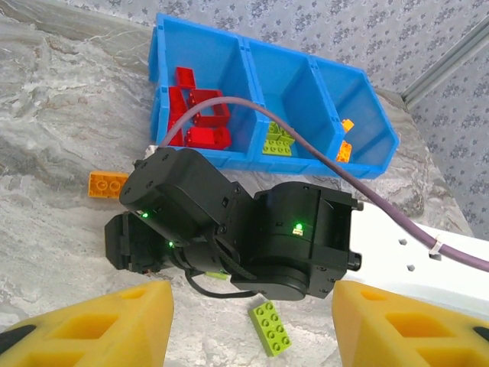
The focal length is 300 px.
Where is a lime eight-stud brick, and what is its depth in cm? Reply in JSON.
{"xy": [270, 330], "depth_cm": 39.9}
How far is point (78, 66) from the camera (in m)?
0.506
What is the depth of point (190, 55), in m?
0.547
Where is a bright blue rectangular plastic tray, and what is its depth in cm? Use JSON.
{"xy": [313, 92], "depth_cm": 57.5}
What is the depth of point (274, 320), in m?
0.405
